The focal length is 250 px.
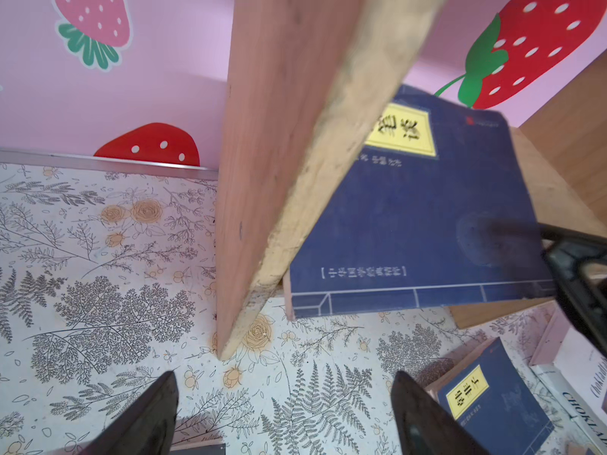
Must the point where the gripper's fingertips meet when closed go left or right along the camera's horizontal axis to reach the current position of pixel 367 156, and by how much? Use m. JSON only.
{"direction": "right", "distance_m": 0.043}

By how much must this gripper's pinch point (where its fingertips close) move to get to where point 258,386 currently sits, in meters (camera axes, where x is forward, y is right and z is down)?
(0.195, -0.045, 0.119)

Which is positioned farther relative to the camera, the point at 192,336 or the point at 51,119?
the point at 51,119

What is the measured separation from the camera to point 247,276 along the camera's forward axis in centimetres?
12.1

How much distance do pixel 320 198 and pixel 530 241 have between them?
0.179m

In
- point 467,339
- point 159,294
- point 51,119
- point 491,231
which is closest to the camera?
point 491,231

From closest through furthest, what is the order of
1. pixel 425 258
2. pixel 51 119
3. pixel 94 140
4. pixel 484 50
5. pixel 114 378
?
pixel 425 258
pixel 114 378
pixel 51 119
pixel 94 140
pixel 484 50

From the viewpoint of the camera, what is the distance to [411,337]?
396 mm

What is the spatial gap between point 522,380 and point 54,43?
2.551 ft

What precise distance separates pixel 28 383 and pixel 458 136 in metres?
0.421

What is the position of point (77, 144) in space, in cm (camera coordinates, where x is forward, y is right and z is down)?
(36.3, -33.7, -11.6)

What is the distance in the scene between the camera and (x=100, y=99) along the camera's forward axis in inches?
12.91

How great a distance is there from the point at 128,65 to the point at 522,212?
42.3 cm

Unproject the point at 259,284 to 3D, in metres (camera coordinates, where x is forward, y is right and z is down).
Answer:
(0.116, -0.021, 0.025)

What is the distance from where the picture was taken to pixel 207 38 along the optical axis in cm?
30.7

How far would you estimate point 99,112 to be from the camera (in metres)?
0.339

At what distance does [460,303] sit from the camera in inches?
5.57

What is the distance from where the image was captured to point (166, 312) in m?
0.293

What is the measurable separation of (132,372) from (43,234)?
198 millimetres

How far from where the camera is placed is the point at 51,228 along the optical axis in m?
0.297

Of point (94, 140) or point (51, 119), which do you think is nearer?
point (51, 119)

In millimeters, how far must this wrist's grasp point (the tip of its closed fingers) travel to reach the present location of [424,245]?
102

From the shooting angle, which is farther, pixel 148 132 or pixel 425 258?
pixel 148 132

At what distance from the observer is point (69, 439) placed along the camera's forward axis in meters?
0.210

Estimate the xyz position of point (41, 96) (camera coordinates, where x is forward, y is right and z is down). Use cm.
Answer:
(30.8, -33.3, -15.5)

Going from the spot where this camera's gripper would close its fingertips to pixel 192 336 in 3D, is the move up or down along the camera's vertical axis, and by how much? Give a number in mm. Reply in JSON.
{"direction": "down", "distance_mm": 66}

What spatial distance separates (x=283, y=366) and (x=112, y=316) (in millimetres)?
207
